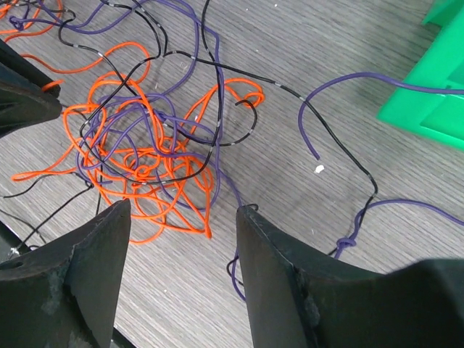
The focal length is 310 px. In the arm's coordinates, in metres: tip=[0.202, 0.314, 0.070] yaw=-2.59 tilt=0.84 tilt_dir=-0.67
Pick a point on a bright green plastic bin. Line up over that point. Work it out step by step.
Bright green plastic bin: pixel (452, 119)
Spot straight below the gripper: (214, 192)
Error right in the image ≈ 0.110 m
Error up in the image ≈ 0.043 m
Image right, in the arm's axes = (cos(yaw), sin(yaw)) = (cos(-2.59), sin(-2.59)) = (-0.852, -0.524)
Image up, in the arm's axes = (-sin(yaw), cos(yaw)) = (0.524, -0.852)
Move = error right · image right + error up · image up = 0.110 · (-0.852, -0.524) + 0.043 · (0.524, -0.852) = (-0.071, -0.094) m
Target = tip + move = (0.202, 0.314) + (-0.071, -0.094) = (0.131, 0.220) m
Distance to move = √((-0.071)² + (-0.094)²) = 0.118 m
Lined up before moving (within 0.02 m)? 0.118 ≥ 0.02, so no
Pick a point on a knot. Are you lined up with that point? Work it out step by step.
Knot: pixel (345, 242)
Spot straight below the gripper: (214, 192)
Error right in the image ≈ 0.079 m
Error up in the image ≈ -0.025 m
Image right, in the arm's axes = (cos(yaw), sin(yaw)) = (cos(-2.59), sin(-2.59)) = (-0.852, -0.524)
Image up, in the arm's axes = (-sin(yaw), cos(yaw)) = (0.524, -0.852)
Move = error right · image right + error up · image up = 0.079 · (-0.852, -0.524) + (-0.025) · (0.524, -0.852) = (-0.080, -0.020) m
Target = tip + move = (0.202, 0.314) + (-0.080, -0.020) = (0.122, 0.294) m
Distance to move = √((-0.080)² + (-0.020)²) = 0.082 m
Lined up (within 0.02 m)? 0.082 ≥ 0.02, so no
